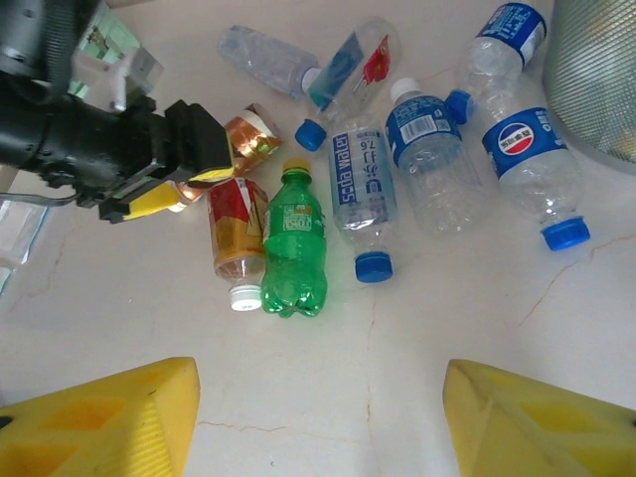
Relative to the gripper, the bottle at column 294, row 282 is on the left.
The fingertips would draw level with the bottle at column 294, row 282 after a forward move of twenty-two centimetres.
The gap from the gripper tips to the yellow cap at column 296, row 164 is around thirty-three centimetres.
